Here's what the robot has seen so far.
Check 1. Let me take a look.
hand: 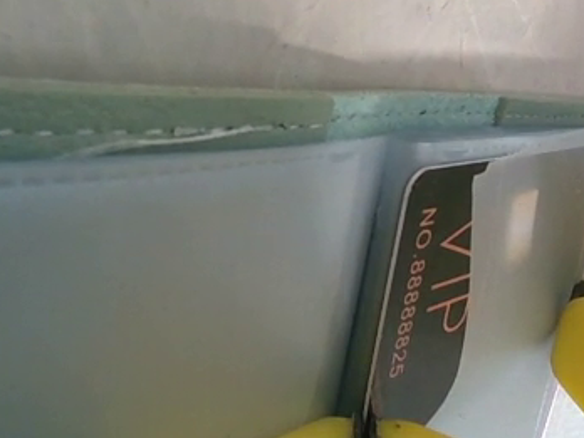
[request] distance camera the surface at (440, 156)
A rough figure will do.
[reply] 9 centimetres
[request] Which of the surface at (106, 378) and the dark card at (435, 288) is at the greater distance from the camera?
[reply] the dark card at (435, 288)
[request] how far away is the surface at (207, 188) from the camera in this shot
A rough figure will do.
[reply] 7 centimetres
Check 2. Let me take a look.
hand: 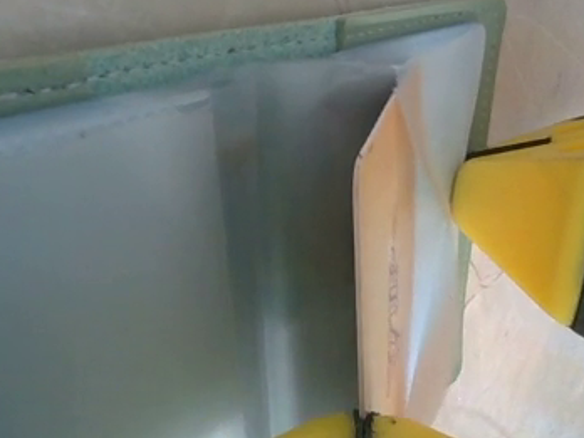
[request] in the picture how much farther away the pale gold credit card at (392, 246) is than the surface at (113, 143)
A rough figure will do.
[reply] 4 centimetres
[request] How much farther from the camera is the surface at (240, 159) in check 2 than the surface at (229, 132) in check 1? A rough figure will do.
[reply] 4 centimetres
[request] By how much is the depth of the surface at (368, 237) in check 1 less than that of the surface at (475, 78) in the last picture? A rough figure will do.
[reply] 5 centimetres
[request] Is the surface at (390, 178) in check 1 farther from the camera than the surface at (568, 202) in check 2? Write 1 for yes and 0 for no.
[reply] 0
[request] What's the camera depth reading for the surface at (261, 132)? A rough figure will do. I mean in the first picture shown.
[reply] 7 centimetres
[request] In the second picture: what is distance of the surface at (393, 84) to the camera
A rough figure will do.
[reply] 12 centimetres
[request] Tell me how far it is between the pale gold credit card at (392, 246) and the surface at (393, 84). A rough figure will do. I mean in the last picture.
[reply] 3 centimetres
